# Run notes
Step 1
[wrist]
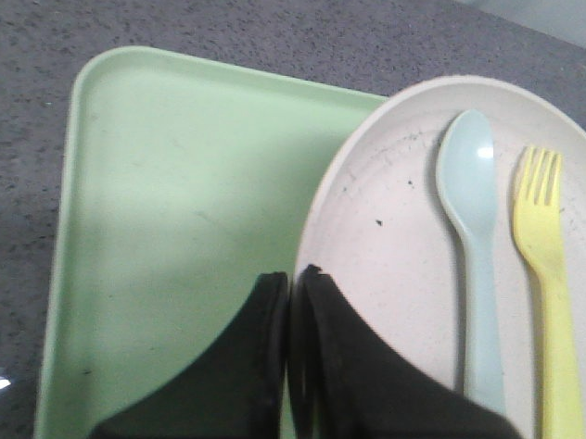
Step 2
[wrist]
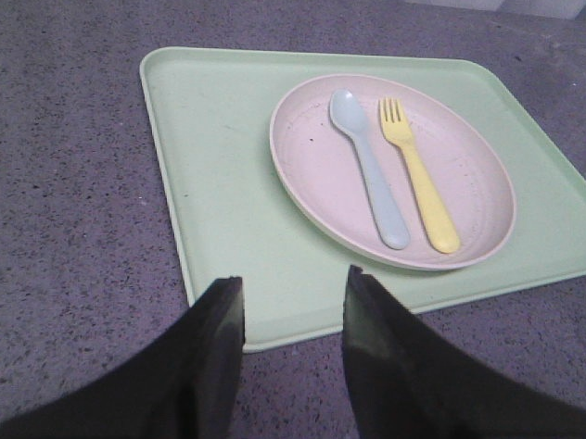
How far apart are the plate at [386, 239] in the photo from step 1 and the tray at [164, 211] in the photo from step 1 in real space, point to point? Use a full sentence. The plate at [386, 239] in the photo from step 1 and the tray at [164, 211] in the photo from step 1 are 10.3 cm apart.
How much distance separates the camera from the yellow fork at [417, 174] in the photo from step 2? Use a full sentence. Looking through the camera, the yellow fork at [417, 174] in the photo from step 2 is about 36.1 cm away.
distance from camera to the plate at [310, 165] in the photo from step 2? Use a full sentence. The plate at [310, 165] in the photo from step 2 sits 35.0 cm from the camera.
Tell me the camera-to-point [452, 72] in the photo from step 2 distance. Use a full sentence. The distance between the lens and point [452, 72] in the photo from step 2 is 49.8 cm.
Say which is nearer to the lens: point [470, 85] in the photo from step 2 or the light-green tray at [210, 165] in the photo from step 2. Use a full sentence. In the depth comparison of point [470, 85] in the photo from step 2 and the light-green tray at [210, 165] in the photo from step 2, the closer one is the light-green tray at [210, 165] in the photo from step 2.
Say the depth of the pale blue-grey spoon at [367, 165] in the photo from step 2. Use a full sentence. The pale blue-grey spoon at [367, 165] in the photo from step 2 is at a depth of 35.5 cm.
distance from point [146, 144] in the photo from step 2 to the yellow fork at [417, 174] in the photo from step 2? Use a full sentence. Taking depth into account, point [146, 144] in the photo from step 2 and the yellow fork at [417, 174] in the photo from step 2 are 20.9 cm apart.
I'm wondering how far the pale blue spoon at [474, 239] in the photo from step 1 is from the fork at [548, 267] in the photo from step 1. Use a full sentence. In the real scene, the fork at [548, 267] in the photo from step 1 and the pale blue spoon at [474, 239] in the photo from step 1 are separated by 3.9 cm, point to point.
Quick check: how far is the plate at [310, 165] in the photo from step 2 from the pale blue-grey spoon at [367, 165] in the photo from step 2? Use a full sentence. The estimated distance from the pale blue-grey spoon at [367, 165] in the photo from step 2 to the plate at [310, 165] in the photo from step 2 is 4.5 cm.
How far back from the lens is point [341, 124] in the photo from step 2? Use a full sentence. Point [341, 124] in the photo from step 2 is at a depth of 37.5 cm.
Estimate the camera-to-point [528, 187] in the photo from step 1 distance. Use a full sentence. Point [528, 187] in the photo from step 1 sits 20.1 cm from the camera.
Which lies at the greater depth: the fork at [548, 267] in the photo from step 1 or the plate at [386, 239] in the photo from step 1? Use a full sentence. Between the fork at [548, 267] in the photo from step 1 and the plate at [386, 239] in the photo from step 1, the greater distance from the camera belongs to the fork.
